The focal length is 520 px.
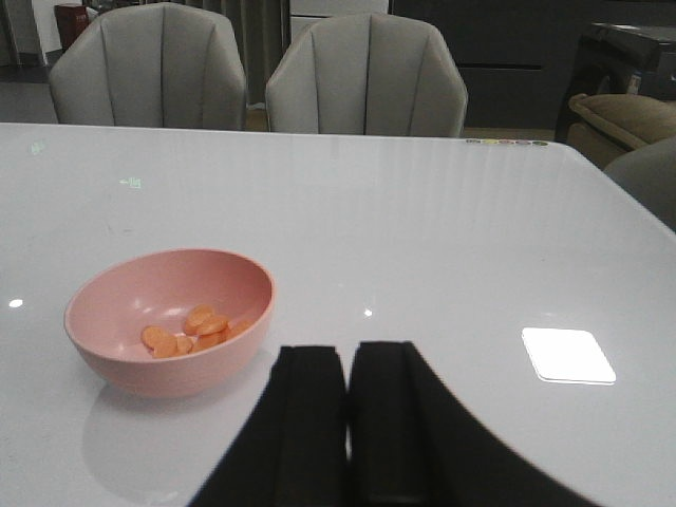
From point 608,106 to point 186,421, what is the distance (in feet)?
4.970

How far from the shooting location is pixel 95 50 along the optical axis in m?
1.286

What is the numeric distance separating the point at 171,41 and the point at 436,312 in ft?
3.814

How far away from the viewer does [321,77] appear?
4.185ft

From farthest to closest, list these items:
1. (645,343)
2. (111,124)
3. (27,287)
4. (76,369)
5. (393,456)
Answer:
(111,124), (27,287), (645,343), (76,369), (393,456)

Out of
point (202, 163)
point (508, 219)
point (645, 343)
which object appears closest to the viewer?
point (645, 343)

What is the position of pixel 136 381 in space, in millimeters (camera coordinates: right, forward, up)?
(-118, 311, -83)

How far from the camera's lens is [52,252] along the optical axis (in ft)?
1.696

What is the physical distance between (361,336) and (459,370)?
7.9cm

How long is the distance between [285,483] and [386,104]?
50.48 inches

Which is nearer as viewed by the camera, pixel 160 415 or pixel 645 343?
pixel 160 415

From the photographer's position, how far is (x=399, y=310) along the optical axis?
44.5 cm

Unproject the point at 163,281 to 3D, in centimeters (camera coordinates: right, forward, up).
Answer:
(-13.5, 40.9, -3.1)

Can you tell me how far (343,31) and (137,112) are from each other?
56.7 cm

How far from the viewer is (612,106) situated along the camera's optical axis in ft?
4.803

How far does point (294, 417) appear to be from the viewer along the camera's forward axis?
90mm

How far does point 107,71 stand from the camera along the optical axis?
131.1 centimetres

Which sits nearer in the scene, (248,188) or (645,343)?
(645,343)

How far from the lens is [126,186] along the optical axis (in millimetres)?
675

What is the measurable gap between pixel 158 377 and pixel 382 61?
1.127 m

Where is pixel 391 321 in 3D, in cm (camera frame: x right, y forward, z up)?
(4.6, 42.9, -6.6)

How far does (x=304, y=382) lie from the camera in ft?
0.330

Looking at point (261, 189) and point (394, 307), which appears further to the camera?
point (261, 189)
